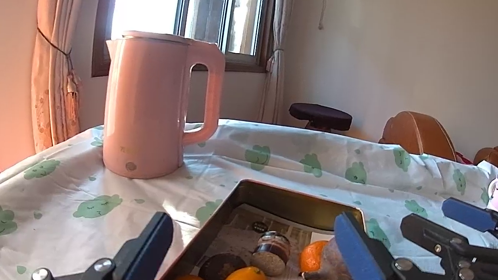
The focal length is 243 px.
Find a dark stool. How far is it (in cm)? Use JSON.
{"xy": [320, 115], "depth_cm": 202.9}
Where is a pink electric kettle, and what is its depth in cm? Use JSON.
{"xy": [149, 105], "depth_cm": 31.5}
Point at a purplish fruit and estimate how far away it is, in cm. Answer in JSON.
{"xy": [333, 262], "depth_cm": 15.1}
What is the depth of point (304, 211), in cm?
27.8
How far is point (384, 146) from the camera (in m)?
0.462
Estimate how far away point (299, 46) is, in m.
2.444
